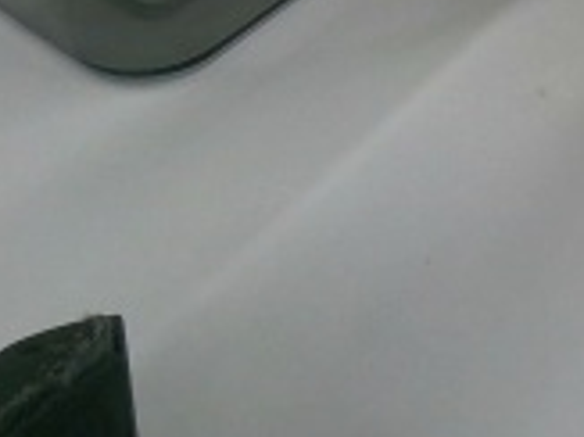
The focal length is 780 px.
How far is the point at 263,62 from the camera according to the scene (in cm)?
18.3

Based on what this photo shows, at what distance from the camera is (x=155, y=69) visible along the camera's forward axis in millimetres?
183

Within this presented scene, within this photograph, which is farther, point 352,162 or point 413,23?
point 413,23

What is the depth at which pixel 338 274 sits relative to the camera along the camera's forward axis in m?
0.15

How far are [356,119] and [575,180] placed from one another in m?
0.05

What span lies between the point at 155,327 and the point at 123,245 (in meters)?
0.02

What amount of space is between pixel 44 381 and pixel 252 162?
0.10 metres

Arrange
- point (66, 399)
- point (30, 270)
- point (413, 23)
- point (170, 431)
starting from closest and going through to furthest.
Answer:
1. point (66, 399)
2. point (170, 431)
3. point (30, 270)
4. point (413, 23)

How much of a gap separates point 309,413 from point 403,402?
1.6 centimetres

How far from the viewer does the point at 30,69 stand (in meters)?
0.19

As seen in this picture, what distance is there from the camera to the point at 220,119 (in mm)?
174

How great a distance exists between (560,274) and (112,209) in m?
0.09

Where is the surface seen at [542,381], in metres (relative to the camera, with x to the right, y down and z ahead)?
(0.044, 0.028, 0.129)

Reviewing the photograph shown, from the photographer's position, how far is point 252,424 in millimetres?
132

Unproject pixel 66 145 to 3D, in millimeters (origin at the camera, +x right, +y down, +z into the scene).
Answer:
(-45, -15, 174)

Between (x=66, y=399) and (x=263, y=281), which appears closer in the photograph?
(x=66, y=399)

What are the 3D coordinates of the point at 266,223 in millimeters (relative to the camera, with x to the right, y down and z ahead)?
(-4, 1, 156)

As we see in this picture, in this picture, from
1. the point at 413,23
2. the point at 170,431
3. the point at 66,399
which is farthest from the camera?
the point at 413,23

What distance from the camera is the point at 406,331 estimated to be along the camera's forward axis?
0.455 ft

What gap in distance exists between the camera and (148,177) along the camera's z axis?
0.547 ft

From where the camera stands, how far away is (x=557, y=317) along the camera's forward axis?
0.447 ft

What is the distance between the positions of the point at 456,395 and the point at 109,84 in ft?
0.34

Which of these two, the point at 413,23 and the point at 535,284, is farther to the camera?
the point at 413,23
